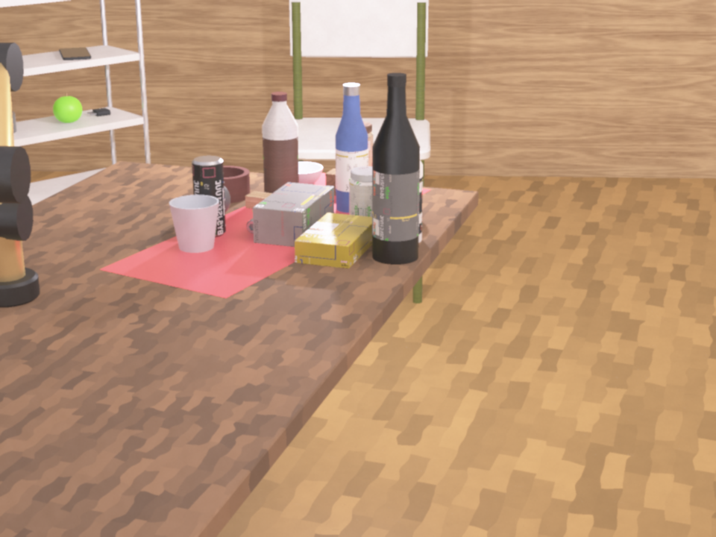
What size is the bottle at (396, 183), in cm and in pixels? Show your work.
True span ≈ 30.6 cm
Edges: (396, 72), (396, 264)
Apparent span = 264 - 72 = 192 px
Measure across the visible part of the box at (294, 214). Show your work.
True span ≈ 12.6 cm
Edges: (252, 211), (322, 217)
Apparent span = √((322 - 252)² + (217 - 211)²) = 70 px
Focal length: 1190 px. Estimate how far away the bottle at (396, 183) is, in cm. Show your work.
Depth = focal length × true span / apparent span = 1190 × 30.6 / 192 = 189.7 cm
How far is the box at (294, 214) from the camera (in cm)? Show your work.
Depth = focal length × true span / apparent span = 1190 × 12.6 / 70 = 214.2 cm
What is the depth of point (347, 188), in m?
2.164
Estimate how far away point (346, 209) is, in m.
2.179
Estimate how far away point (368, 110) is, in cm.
473.4
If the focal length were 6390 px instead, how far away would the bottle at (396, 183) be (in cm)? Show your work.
Depth = focal length × true span / apparent span = 6390 × 30.6 / 192 = 1018.4 cm
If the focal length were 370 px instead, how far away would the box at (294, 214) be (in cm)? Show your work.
Depth = focal length × true span / apparent span = 370 × 12.6 / 70 = 66.6 cm
